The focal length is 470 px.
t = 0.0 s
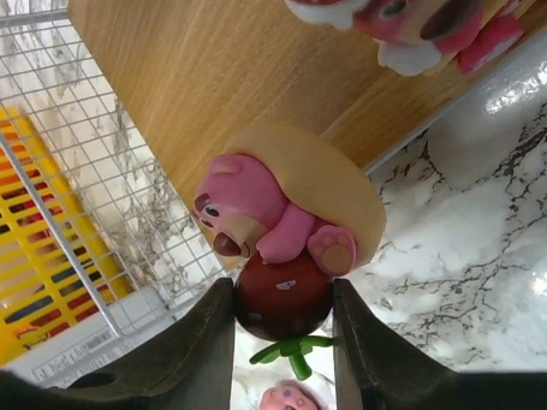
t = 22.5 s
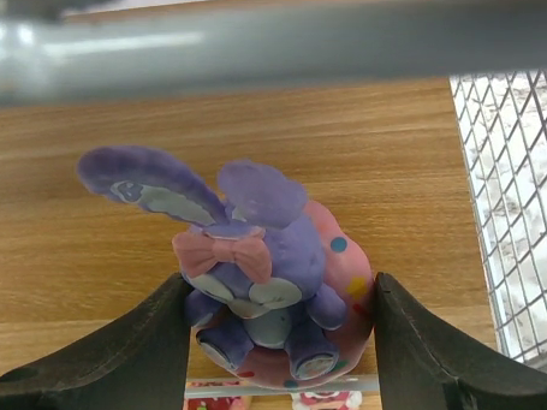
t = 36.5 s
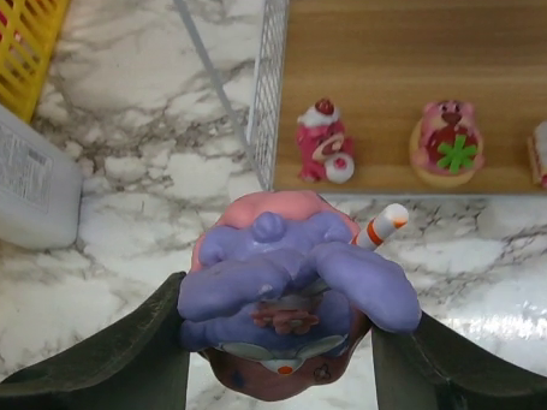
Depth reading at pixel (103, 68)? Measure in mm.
463 mm
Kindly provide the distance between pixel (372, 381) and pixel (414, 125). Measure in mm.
199 mm
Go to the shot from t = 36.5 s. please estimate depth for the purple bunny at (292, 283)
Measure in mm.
109 mm
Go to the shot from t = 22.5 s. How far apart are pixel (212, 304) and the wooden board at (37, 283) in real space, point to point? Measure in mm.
98 mm
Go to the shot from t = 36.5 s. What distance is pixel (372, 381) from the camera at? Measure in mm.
324 mm
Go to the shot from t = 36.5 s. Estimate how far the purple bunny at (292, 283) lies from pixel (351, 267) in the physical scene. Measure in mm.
17 mm
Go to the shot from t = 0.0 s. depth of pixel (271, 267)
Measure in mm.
138 mm
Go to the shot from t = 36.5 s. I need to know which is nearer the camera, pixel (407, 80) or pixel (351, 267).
pixel (351, 267)
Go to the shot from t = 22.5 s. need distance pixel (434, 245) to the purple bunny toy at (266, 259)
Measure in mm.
86 mm
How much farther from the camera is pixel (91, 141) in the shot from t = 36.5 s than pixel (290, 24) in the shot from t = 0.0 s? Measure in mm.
266 mm
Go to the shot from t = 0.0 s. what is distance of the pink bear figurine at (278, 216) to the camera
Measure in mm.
143 mm
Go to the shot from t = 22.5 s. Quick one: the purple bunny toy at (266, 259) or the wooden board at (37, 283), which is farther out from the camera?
the wooden board
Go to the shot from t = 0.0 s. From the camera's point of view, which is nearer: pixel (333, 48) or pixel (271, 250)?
pixel (271, 250)
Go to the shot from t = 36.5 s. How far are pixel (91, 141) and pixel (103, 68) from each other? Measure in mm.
77 mm
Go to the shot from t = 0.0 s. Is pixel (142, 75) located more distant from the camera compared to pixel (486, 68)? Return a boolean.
true
